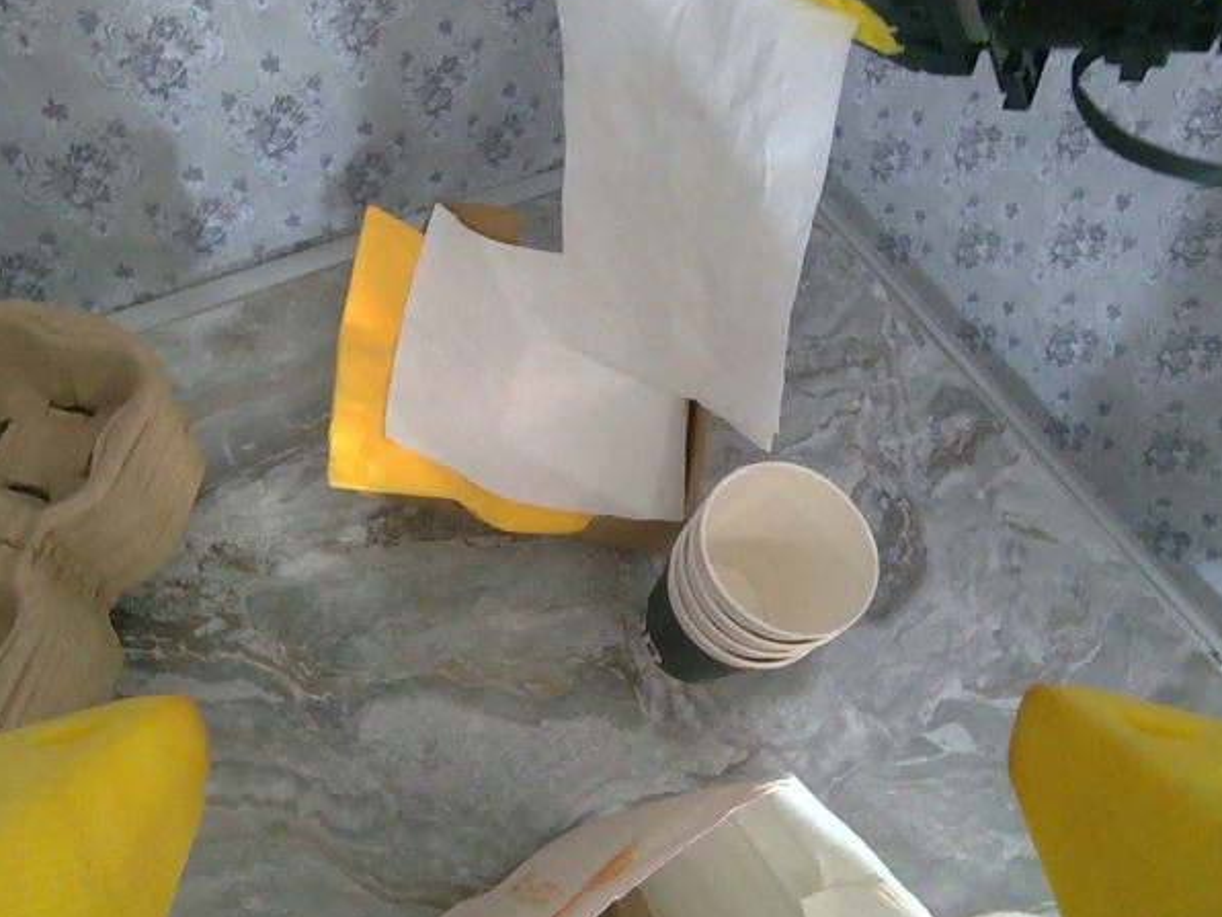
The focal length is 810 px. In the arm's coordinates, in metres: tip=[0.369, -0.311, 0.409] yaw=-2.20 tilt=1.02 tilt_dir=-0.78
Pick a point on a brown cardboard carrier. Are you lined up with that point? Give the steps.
Brown cardboard carrier: at (29, 495)
Going straight down, the gripper lands at: (430, 884)
Offset right in the image ≈ -0.203 m
Offset up in the image ≈ 0.147 m
Image right, in the arm's axes = (cos(yaw), sin(yaw)) = (cos(-2.20), sin(-2.20)) = (-0.589, -0.808)
Image up, in the arm's axes = (-sin(yaw), cos(yaw)) = (0.808, -0.589)
Move = offset right · image right + offset up · image up = -0.203 · (-0.589, -0.808) + 0.147 · (0.808, -0.589) = (0.238, 0.077) m
Goal = tip + move = (0.369, -0.311) + (0.238, 0.077) = (0.607, -0.234) m
Length of the move = √(0.238² + 0.077²) = 0.250 m
Lined up (within 0.02 m)? 0.250 ≥ 0.02, so no
